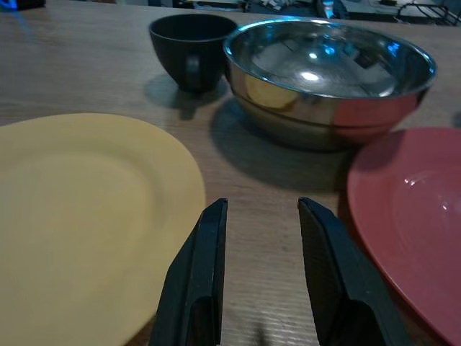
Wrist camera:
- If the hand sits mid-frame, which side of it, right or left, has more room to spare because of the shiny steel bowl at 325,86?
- left
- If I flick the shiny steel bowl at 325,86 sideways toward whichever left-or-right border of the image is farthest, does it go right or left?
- left
